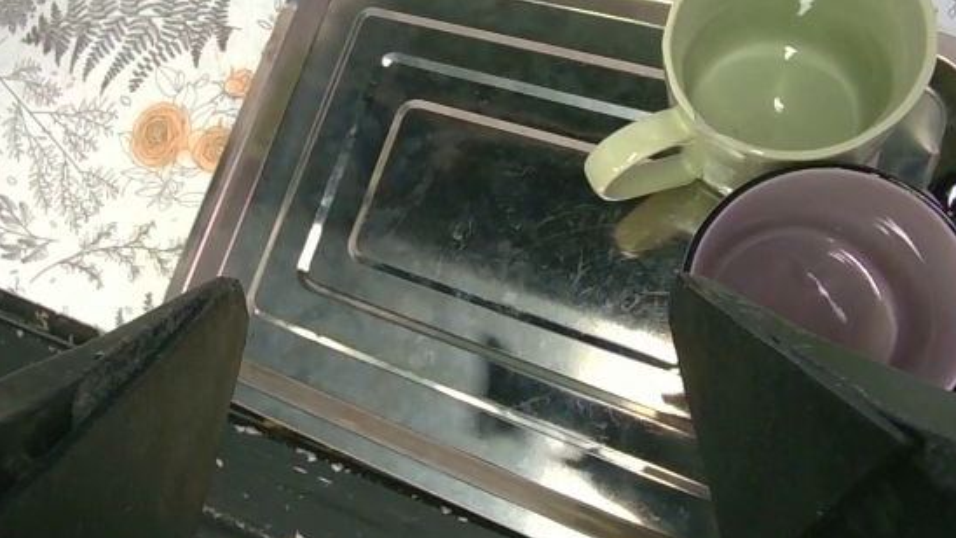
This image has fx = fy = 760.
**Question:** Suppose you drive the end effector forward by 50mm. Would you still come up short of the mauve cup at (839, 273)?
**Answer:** Yes.

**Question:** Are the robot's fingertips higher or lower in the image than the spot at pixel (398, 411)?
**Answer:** The robot's fingertips are higher in the image.

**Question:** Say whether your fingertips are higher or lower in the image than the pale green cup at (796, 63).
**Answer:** In the image, the fingertips appear lower than the pale green cup at (796, 63).

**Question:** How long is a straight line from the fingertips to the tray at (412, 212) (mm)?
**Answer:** Around 232mm, I'd say.

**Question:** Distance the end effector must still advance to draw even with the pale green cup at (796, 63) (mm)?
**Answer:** Still 179mm.

